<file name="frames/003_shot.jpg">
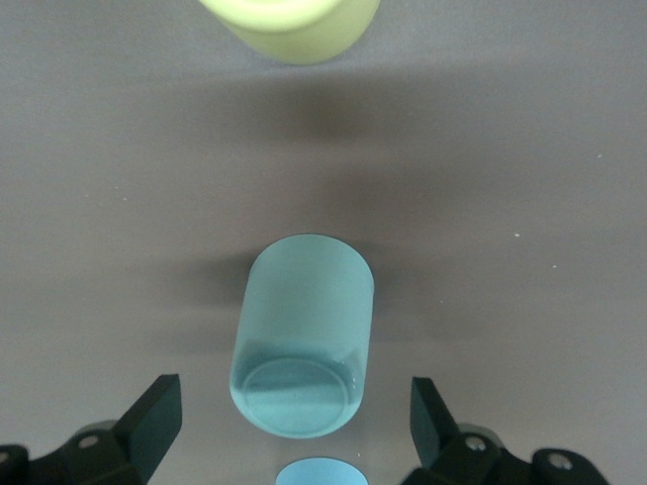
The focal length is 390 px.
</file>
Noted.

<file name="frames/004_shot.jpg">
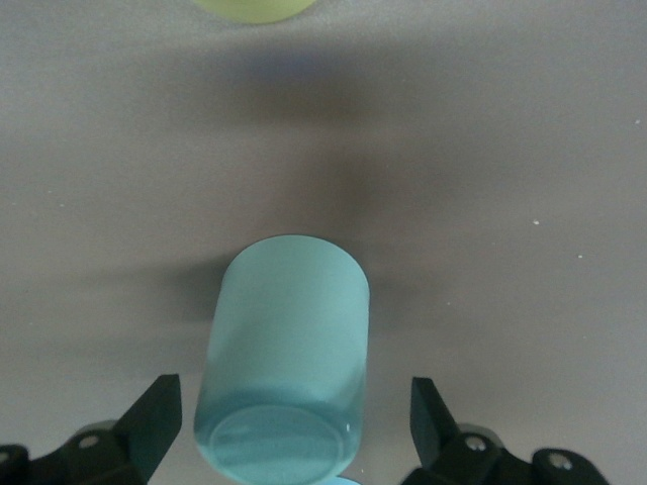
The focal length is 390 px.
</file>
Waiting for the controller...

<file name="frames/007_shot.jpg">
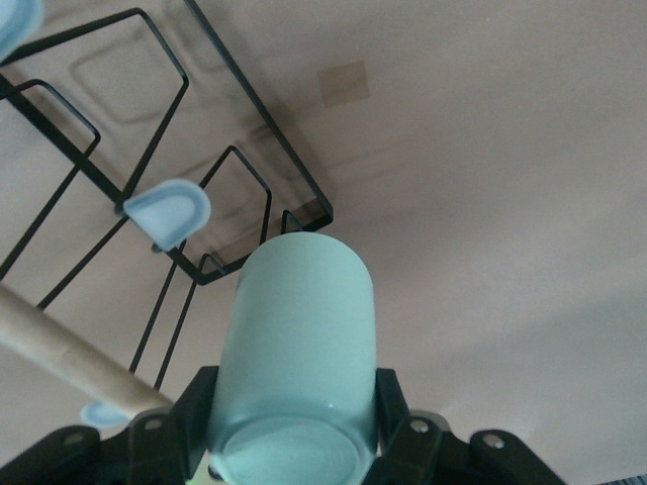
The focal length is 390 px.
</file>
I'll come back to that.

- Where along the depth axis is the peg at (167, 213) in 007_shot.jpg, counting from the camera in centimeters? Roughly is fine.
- The depth is 13 cm.
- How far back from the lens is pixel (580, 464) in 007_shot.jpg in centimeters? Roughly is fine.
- About 58 cm.
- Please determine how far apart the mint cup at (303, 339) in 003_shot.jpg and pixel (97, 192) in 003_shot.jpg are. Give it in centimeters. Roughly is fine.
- Estimated: 15 cm.
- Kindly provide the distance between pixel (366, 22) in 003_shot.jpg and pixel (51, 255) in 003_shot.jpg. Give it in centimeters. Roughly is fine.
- Close to 22 cm.
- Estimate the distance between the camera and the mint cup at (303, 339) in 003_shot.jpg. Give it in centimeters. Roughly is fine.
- About 15 cm from the camera.
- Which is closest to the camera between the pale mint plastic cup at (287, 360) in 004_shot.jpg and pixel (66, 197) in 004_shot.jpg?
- The nearer one is the pale mint plastic cup at (287, 360) in 004_shot.jpg.
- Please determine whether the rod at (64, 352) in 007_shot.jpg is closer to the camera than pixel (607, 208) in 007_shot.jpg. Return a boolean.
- True
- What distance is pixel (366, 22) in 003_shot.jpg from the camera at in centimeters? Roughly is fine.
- Close to 16 cm.
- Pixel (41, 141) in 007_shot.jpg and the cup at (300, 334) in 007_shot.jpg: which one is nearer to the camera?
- the cup at (300, 334) in 007_shot.jpg
